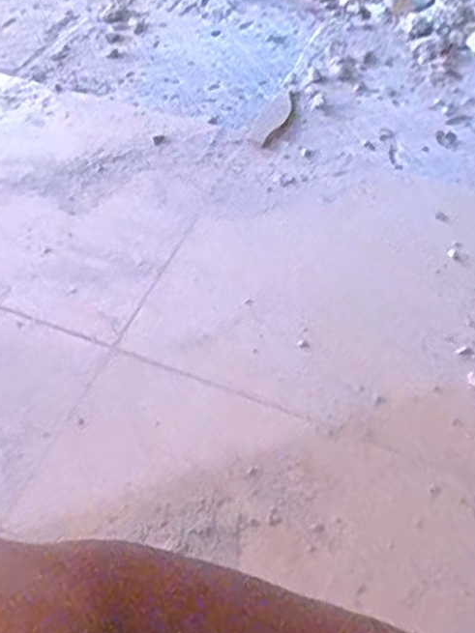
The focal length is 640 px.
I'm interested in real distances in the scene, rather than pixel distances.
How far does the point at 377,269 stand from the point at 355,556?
30.4 cm

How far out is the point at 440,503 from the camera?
555 millimetres

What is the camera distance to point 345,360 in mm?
632

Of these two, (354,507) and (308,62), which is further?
(308,62)

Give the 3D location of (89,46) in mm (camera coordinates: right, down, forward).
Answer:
(-242, -442, 1005)

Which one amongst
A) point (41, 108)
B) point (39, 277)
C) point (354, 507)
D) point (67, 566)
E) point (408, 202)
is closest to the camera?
point (67, 566)

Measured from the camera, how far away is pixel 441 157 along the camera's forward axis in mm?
855

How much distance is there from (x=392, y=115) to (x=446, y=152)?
0.100 m

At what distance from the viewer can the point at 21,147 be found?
839mm

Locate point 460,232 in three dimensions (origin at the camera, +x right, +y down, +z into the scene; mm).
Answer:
(256, -98, 753)

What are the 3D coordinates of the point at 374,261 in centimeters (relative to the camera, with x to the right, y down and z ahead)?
(15.0, -6.1, 71.3)

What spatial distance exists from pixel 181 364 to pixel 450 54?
0.707m

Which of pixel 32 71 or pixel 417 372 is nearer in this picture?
pixel 417 372

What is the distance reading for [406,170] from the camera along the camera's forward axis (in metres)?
0.834

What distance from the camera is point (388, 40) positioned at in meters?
1.029

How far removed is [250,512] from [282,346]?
0.559 feet

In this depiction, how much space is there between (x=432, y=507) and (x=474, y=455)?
0.209ft

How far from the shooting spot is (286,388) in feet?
2.030

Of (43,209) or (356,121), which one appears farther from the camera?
(356,121)

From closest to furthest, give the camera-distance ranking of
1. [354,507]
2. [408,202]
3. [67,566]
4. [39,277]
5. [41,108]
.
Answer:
[67,566], [354,507], [39,277], [408,202], [41,108]

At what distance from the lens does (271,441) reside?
0.583 meters

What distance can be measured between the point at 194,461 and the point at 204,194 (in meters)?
0.349

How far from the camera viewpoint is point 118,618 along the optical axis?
0.968 feet
